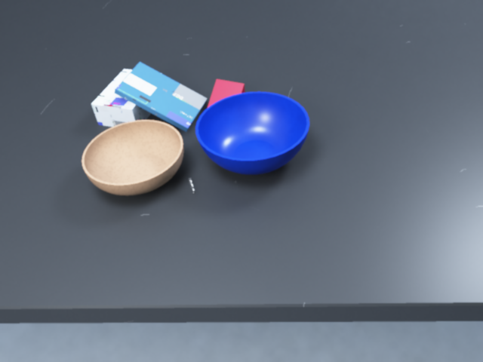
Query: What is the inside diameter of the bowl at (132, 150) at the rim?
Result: about 11.2 cm
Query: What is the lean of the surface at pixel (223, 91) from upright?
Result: about 55°
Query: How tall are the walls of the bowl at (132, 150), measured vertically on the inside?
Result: about 3.4 cm
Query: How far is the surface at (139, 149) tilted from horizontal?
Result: about 33°
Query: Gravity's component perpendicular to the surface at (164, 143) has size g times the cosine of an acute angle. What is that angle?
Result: about 46°
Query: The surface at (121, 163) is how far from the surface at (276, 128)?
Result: about 19.7 cm
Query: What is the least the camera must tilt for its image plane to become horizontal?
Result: about 47°
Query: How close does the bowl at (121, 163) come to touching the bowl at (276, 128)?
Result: about 1.8 cm
